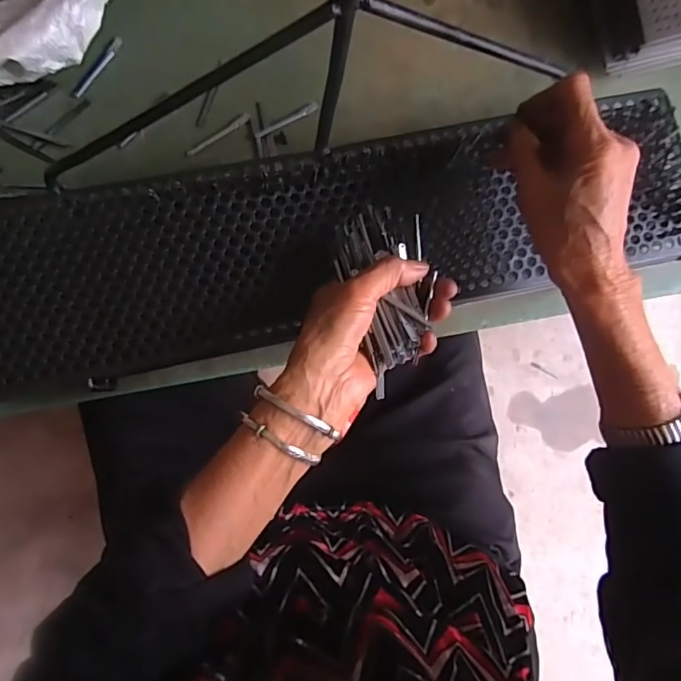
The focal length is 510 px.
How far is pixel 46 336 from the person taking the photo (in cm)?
37.7

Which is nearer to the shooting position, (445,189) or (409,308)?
(409,308)

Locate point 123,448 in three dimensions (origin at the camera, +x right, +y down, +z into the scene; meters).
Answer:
(-0.215, 0.107, 0.502)

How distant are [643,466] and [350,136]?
368mm

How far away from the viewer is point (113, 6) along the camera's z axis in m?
0.453

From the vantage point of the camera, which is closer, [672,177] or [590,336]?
[590,336]

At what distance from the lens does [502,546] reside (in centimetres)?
50.2

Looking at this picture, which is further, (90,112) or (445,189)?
(90,112)

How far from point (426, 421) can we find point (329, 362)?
260mm

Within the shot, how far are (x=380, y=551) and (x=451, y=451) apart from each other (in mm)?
159

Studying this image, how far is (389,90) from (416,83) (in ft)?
0.097

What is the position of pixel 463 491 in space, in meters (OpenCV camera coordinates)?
(0.125, 0.154, 0.521)

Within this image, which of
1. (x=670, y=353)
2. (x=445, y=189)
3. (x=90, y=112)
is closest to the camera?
(x=445, y=189)

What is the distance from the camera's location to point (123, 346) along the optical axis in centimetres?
38.4

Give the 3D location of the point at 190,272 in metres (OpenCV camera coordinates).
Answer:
(-0.115, -0.052, 0.389)

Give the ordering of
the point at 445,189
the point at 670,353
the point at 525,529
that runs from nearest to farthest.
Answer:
the point at 445,189 < the point at 525,529 < the point at 670,353

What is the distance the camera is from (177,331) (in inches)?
15.07

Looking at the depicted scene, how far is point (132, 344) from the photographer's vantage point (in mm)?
383

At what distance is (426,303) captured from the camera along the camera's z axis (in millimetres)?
355

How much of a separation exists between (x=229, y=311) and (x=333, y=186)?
0.429 ft

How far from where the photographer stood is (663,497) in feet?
1.138

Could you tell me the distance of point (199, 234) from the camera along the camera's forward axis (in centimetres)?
39.3

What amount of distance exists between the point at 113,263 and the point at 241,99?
202 mm
